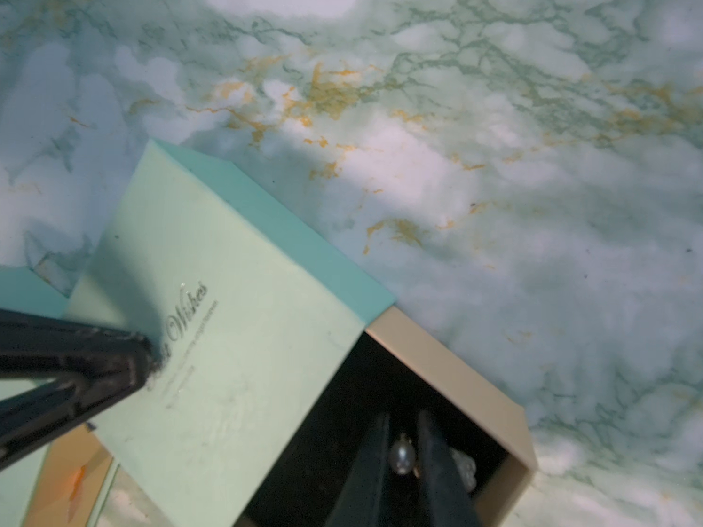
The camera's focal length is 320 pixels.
Operator: Let me know the depth of pixel (93, 76). (in centimetres)
Robot: Estimated at 16.5 centimetres.
Operator: Along the viewing direction, how far away is pixel (179, 243) in centimetres?
Robot: That's 10.8 centimetres.
Operator: Give the depth of pixel (130, 325) relative to the camera. (in centimetres)
Robot: Roughly 11.7 centimetres from the viewpoint.
Operator: Give the depth of pixel (422, 209) relative to the camera. (in centimetres)
Robot: Pixel (422, 209) sits about 11.6 centimetres away.
